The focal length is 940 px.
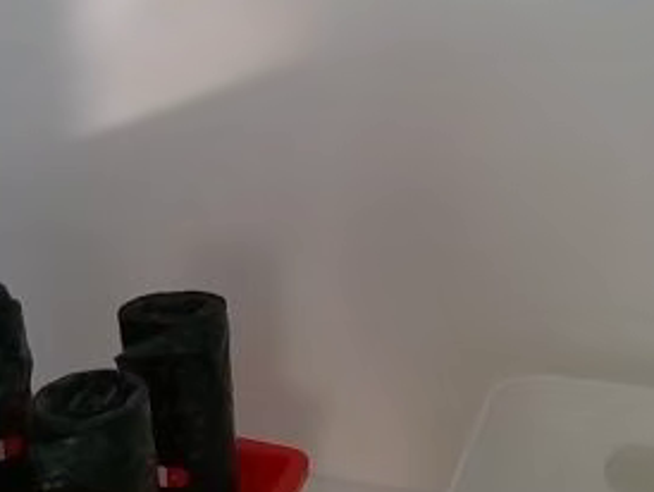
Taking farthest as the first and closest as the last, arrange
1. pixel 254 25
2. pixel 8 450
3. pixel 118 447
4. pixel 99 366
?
pixel 99 366 > pixel 254 25 > pixel 8 450 > pixel 118 447

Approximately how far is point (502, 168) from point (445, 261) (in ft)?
0.203

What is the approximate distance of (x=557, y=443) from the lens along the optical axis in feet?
1.511

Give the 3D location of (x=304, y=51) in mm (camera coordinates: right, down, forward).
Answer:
(-13, -107, 517)

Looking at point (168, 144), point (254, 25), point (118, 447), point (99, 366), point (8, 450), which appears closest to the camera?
point (118, 447)

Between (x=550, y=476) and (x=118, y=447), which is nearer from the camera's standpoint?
(x=118, y=447)

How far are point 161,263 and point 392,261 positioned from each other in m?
0.145

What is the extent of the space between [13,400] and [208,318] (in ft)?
0.335

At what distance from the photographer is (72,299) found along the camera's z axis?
602 mm

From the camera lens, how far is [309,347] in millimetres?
566

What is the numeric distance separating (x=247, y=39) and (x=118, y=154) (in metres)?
0.109

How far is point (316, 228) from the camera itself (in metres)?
0.544

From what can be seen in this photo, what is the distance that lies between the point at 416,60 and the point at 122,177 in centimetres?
19.3

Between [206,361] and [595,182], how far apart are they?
22.9cm

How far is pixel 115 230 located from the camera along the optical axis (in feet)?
1.905

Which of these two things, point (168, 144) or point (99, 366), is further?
point (99, 366)

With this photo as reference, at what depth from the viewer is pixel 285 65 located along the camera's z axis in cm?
52.3

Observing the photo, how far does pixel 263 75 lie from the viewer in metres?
0.528

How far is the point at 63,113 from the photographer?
1.864 feet

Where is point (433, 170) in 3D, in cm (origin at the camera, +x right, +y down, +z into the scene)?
(5.8, -4.1, 51.6)

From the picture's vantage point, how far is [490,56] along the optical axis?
0.490 metres

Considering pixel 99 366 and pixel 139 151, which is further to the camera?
pixel 99 366

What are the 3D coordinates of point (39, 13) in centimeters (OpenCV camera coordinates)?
(-17.0, -13.8, 55.4)
